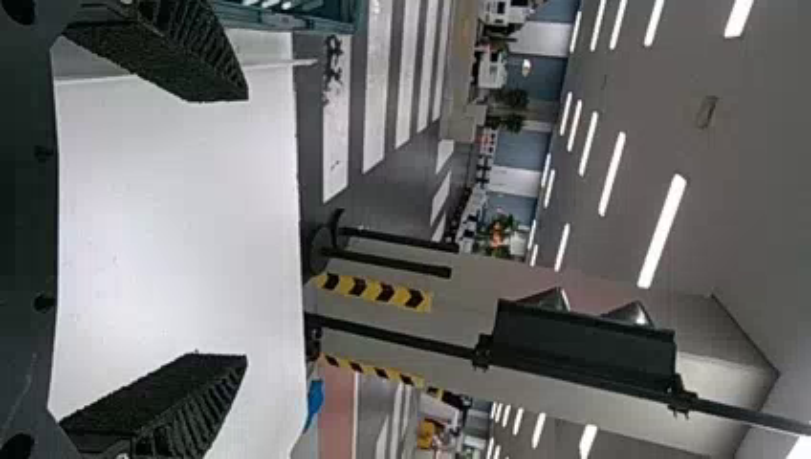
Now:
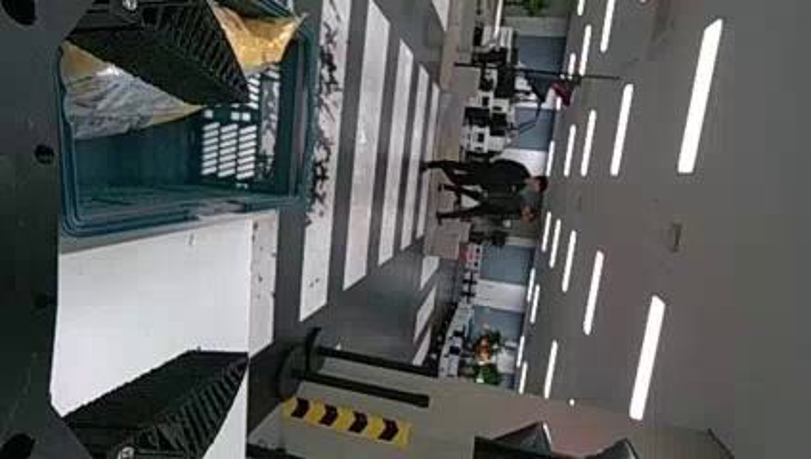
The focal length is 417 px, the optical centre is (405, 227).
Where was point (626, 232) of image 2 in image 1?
[653, 109]
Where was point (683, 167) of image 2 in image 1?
[730, 31]
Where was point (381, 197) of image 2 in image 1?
[397, 75]
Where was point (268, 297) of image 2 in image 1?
[292, 177]
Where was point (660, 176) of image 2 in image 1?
[702, 44]
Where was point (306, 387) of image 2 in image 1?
[335, 263]
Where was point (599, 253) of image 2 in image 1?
[621, 134]
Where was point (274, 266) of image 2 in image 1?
[295, 147]
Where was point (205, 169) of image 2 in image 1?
[248, 0]
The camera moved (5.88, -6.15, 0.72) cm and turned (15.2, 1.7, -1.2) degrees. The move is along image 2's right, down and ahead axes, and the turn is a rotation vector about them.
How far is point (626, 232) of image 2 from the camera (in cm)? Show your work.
Same point in image 1: (653, 109)
Lens distortion: small
Without the rotation = (653, 109) rotated by (-15.2, -1.7, 1.2) degrees = (629, 228)
Parallax in y = 228 - 232 = -4 px, too small to triangulate
Depth ~ 505.5 cm
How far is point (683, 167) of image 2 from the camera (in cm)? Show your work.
Same point in image 1: (730, 31)
Lens distortion: small
Without the rotation = (730, 31) rotated by (-15.2, -1.7, 1.2) degrees = (689, 162)
Parallax in x = 689 - 683 = 6 px, too small to triangulate
Depth ~ 364.2 cm
